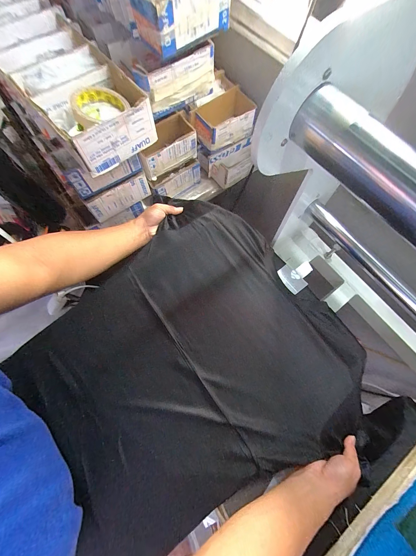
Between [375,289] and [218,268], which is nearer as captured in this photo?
[218,268]

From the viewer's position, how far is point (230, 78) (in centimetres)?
68.7

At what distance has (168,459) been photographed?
35.9 cm

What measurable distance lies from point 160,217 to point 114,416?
0.404 meters

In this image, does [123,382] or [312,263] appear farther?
[312,263]

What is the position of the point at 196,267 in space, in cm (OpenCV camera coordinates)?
(-2.3, -2.0, 46.4)

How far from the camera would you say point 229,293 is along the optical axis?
454mm

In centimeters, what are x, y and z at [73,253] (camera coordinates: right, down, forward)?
(-22.6, -4.1, 39.1)

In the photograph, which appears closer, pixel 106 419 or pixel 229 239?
pixel 106 419

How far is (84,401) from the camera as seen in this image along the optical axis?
1.291ft

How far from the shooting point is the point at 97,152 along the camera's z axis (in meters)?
0.394

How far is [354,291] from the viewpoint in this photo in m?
0.581

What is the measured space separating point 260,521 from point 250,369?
7.62 inches

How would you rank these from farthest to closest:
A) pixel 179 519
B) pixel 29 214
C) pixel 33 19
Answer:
pixel 29 214 → pixel 33 19 → pixel 179 519

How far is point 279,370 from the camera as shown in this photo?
414mm

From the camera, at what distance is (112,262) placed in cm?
46.5

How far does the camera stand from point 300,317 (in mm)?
449

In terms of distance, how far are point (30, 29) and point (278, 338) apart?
76.6 centimetres

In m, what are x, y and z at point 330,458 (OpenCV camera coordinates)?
(0.207, 0.304, 0.372)

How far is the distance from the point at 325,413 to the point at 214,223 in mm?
428

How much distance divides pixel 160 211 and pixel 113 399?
15.46 inches

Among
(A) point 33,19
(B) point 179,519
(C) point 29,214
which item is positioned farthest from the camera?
(C) point 29,214

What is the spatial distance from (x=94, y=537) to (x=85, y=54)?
0.778 meters
